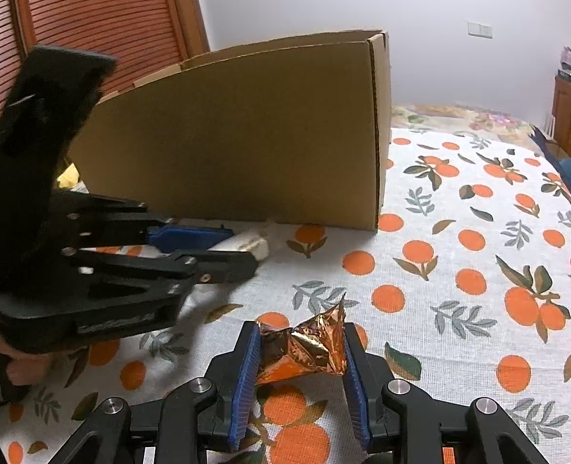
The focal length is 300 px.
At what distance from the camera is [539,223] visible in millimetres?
168

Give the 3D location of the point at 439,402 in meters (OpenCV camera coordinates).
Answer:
(0.045, 0.049, 0.067)

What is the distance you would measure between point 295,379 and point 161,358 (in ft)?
0.255

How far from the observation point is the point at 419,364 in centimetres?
11.8

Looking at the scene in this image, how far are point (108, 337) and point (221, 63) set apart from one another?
0.148 metres

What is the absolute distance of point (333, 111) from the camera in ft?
0.486

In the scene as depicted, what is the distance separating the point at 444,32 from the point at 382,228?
199.2 centimetres

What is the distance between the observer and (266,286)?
176 millimetres

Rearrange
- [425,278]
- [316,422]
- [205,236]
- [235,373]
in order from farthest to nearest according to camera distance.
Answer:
1. [205,236]
2. [425,278]
3. [316,422]
4. [235,373]

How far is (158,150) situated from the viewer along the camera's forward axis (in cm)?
20.6

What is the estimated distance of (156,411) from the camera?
6.8cm

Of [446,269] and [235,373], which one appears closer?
[235,373]

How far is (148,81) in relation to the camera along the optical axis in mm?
336

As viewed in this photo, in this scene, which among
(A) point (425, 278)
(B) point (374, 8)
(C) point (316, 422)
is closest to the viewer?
(C) point (316, 422)

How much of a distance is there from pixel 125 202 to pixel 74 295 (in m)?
0.103

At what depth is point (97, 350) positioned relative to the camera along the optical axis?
0.509 feet

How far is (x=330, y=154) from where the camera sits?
16.7cm

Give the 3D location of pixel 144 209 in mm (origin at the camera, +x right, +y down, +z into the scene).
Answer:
(-95, -16, 183)

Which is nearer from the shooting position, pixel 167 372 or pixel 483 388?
pixel 483 388

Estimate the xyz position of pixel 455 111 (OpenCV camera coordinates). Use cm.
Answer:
(76.9, -56.7, 111.7)

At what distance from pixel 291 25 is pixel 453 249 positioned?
2.125 m

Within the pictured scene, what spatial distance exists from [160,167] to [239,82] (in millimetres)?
104

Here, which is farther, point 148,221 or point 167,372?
point 148,221
